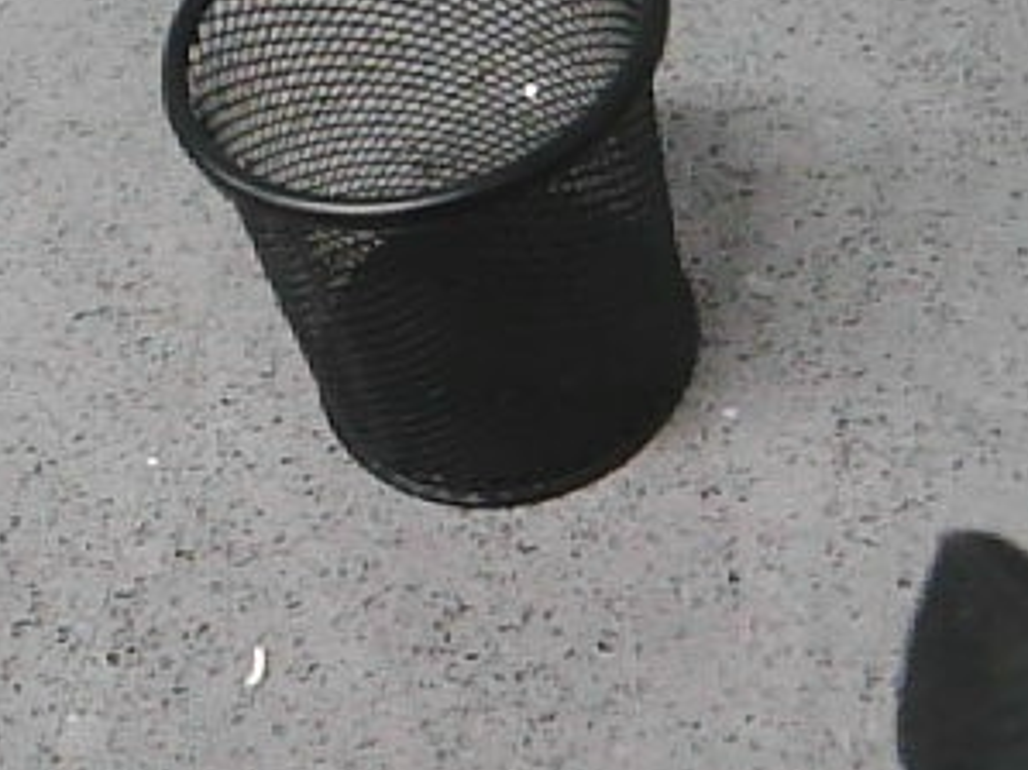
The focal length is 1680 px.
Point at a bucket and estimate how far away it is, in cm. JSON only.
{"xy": [458, 287], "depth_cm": 28.3}
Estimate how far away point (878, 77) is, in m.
0.39
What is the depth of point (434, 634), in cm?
31.9
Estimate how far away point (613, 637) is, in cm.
31.1
